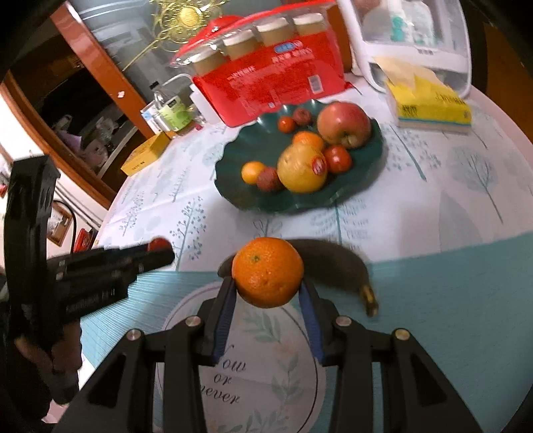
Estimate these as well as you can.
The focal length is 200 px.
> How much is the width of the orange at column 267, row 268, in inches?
It's about 1.6 inches across.
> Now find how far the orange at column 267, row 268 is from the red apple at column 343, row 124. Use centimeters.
Approximately 18.9 centimeters.
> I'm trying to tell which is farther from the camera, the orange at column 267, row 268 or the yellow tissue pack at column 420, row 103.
I think the yellow tissue pack.
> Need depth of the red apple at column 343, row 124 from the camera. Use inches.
Depth: 7.8 inches.
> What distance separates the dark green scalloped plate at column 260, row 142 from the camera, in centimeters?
The camera is 32.1 centimeters from the dark green scalloped plate at column 260, row 142.
